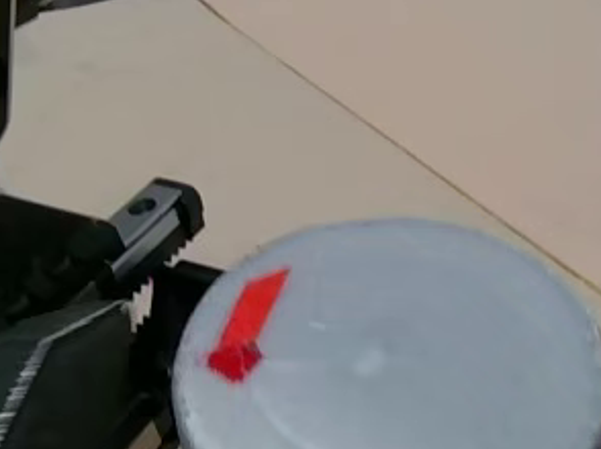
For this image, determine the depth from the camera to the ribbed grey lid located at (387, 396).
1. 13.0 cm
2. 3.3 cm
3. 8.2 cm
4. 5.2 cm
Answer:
3. 8.2 cm
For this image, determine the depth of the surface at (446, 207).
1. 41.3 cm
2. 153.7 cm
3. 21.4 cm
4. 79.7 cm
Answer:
1. 41.3 cm
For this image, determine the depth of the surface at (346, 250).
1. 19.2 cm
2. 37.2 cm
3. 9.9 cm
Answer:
3. 9.9 cm
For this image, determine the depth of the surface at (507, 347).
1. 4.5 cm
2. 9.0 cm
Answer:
2. 9.0 cm
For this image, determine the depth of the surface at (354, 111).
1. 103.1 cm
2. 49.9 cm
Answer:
2. 49.9 cm
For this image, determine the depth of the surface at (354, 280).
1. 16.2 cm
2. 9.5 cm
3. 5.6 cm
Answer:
2. 9.5 cm
